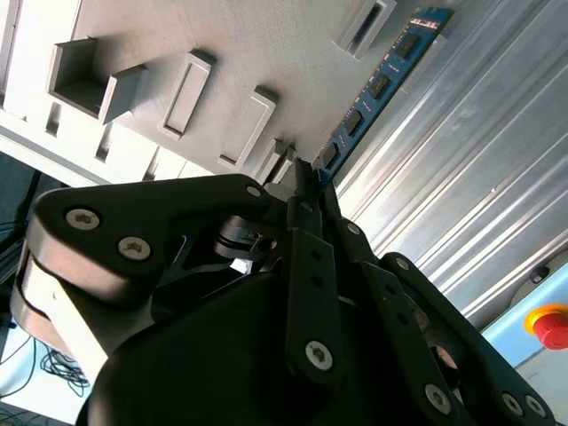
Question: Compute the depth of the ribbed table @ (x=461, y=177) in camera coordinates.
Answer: 27.0cm.

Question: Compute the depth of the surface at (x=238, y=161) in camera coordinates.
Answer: 25.5cm.

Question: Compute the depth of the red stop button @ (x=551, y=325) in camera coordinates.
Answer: 27.7cm.

